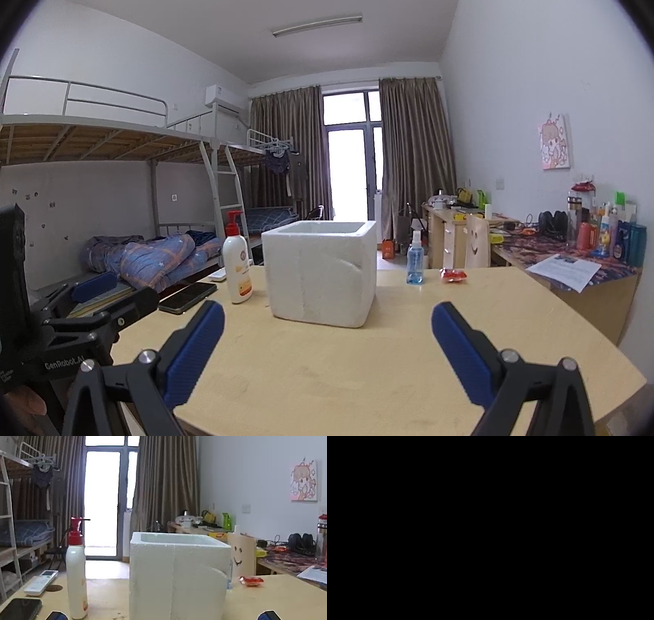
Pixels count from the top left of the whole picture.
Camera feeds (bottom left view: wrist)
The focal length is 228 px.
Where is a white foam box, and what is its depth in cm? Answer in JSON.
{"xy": [176, 581], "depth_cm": 39.1}
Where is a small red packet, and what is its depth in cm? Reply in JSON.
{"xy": [250, 581], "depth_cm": 66.5}
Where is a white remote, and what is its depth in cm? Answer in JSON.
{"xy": [41, 581], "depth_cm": 56.0}
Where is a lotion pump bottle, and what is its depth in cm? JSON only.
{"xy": [76, 581], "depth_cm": 40.8}
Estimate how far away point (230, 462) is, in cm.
265.4
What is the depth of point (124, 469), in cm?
385.9
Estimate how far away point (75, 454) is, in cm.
351.8
